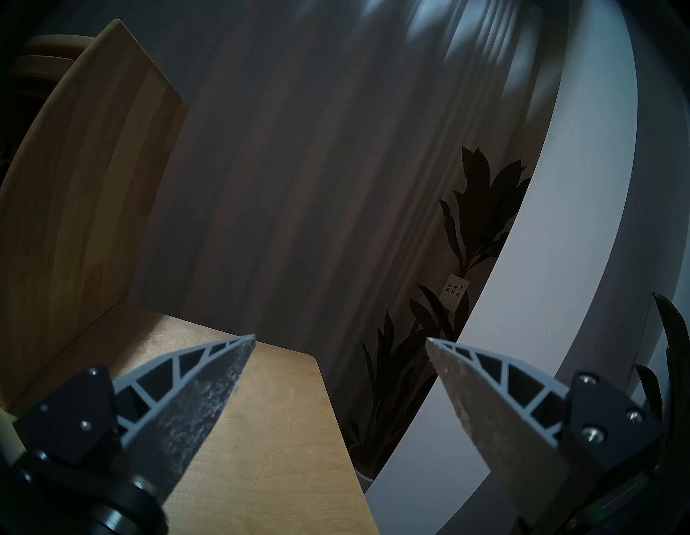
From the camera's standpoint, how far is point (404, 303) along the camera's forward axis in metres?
1.25

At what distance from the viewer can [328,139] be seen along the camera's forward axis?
1.03m

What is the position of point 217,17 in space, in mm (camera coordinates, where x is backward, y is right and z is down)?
(-827, -488, -975)

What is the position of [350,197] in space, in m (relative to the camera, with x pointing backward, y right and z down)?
(-1.095, 0.039, -0.285)

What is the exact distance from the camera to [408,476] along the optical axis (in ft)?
1.67

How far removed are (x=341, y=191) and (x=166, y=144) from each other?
74.0 centimetres

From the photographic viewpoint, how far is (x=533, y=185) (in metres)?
0.50

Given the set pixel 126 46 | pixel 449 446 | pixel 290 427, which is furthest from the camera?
pixel 449 446

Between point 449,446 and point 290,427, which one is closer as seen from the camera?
point 290,427

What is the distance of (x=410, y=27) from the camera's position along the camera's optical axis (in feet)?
3.35

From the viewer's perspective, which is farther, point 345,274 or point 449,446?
point 345,274

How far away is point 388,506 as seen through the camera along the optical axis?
512 mm

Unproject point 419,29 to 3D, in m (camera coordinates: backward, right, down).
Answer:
(-1.032, 0.359, -1.083)

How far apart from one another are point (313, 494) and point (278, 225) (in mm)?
912

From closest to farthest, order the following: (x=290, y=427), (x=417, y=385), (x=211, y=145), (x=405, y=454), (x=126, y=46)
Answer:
(x=126, y=46) < (x=290, y=427) < (x=405, y=454) < (x=211, y=145) < (x=417, y=385)

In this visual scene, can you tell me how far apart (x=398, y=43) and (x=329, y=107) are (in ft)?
1.53

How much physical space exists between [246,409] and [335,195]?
88.4 cm

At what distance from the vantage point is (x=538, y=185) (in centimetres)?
49.2

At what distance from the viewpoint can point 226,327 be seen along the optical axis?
42.06 inches

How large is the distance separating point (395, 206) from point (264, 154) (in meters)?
0.59

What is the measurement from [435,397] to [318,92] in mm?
1108

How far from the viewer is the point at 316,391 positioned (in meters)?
0.47
